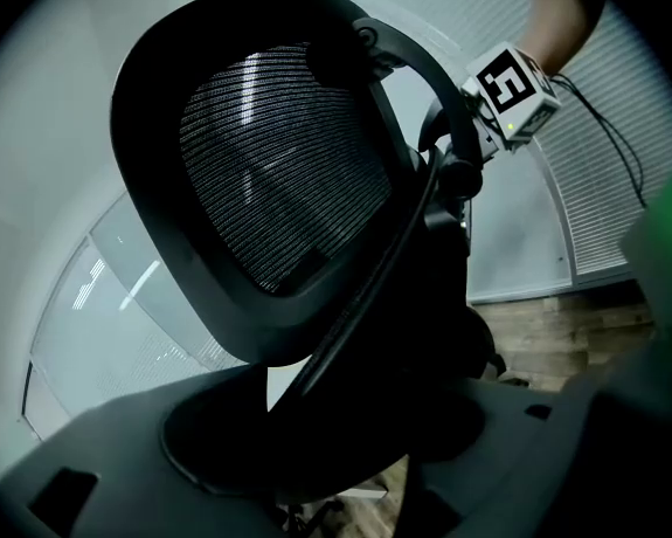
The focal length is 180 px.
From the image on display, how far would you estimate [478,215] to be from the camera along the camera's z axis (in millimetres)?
640

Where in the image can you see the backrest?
[279,167]

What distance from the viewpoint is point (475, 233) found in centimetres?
70.8

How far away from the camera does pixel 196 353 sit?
0.800 metres

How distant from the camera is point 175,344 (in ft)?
2.491
